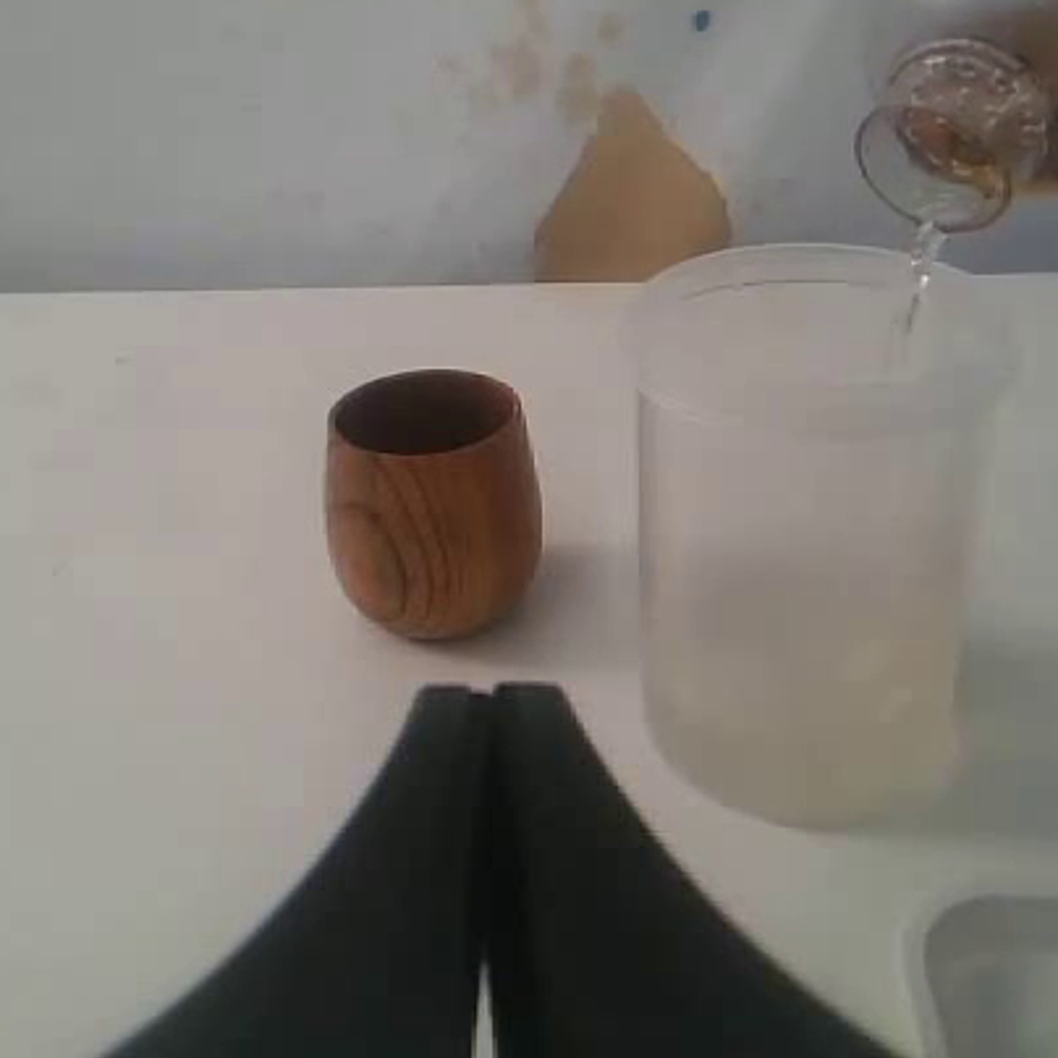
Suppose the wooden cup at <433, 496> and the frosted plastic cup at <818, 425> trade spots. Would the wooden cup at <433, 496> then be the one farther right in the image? yes
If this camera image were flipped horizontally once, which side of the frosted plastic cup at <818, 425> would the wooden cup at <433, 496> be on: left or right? right
